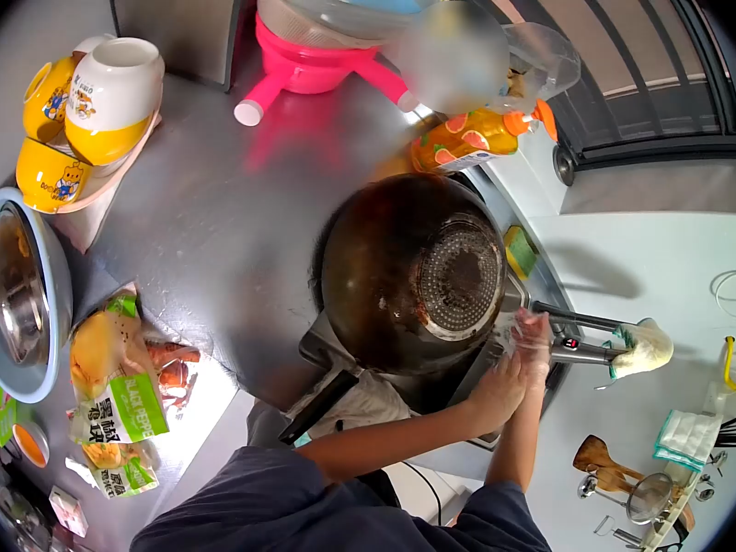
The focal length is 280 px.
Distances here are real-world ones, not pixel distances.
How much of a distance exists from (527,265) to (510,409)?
384 mm

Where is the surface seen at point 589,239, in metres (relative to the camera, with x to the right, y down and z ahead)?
(0.499, -0.082, 0.490)

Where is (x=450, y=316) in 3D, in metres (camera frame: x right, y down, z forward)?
(0.112, 0.054, 0.373)

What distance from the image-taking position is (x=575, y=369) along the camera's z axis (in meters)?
0.674

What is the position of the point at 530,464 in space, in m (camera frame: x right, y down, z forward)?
(0.269, 0.308, 0.332)

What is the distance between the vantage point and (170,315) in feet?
1.160

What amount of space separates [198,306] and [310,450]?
266 mm

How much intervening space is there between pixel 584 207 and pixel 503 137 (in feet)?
0.867

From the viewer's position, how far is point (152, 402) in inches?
10.08

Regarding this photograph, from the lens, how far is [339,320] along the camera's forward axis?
1.309ft

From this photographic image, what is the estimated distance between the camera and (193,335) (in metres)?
0.370

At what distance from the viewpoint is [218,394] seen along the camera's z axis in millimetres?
394

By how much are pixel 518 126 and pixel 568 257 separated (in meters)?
0.419

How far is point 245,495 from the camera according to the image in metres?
0.195

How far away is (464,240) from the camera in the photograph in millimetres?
376

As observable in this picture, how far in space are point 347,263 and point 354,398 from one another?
0.260 metres

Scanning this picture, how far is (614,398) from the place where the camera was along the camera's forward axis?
461mm
